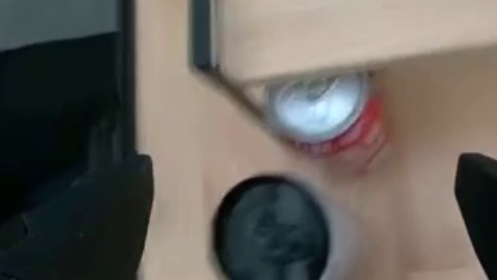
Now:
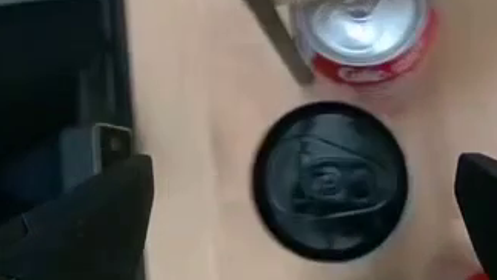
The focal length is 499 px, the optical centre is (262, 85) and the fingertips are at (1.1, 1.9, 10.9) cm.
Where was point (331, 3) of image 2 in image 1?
[290, 87]
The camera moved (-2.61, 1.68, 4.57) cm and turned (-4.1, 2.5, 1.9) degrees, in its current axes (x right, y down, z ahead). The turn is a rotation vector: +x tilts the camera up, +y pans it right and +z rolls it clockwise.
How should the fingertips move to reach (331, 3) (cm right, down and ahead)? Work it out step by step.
Match in image 1: (290, 87)
Lens distortion: small
Without the rotation = (290, 87) rotated by (4.1, -2.5, -1.9) degrees = (268, 51)
Shift in x = 268 - 331 = -63 px
Pixels from centre = 268 - 262 = 6 px
Depth = (focal length * move right - pixels from centre * move ahead) / shift = (499 * (-2.61) - 6 * 4.57) / (-63) = (-1302.39 - 27.42) / (-63) = -1329.81 / (-63) = 21.1 cm
Right of the camera = (x - centre x) * depth / focal length = (331 - 262) * 21.1 / 499 = 2.9 cm
Down from the camera = (y - centre y) * depth / focal length = (3 - 85) * 21.1 / 499 = -3.5 cm
From the fingertips = (right, down, depth) - fingertips = (2.9, -3.5, 21.1) - (1.1, 1.9, 10.9) = (1.8, -5.4, 10.2) cm
Between the fingers? no
